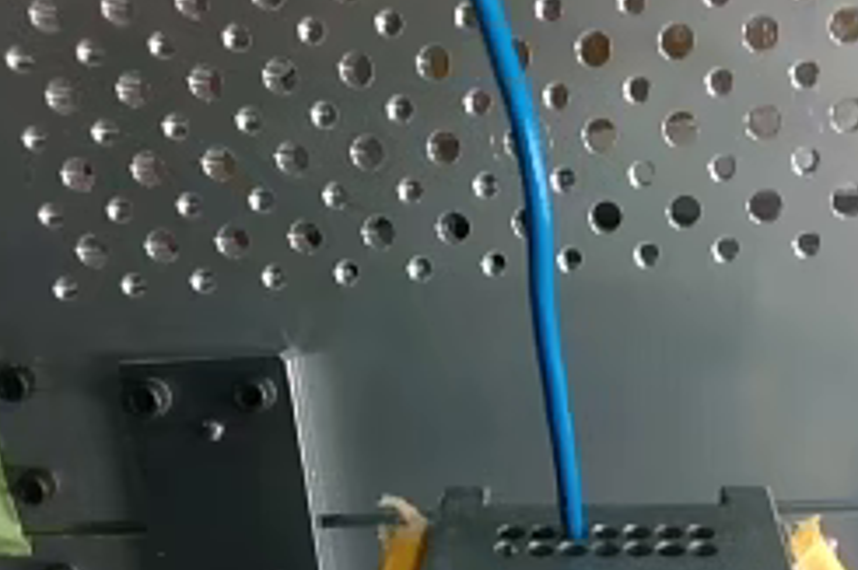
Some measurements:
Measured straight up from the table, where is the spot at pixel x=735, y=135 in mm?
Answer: 0
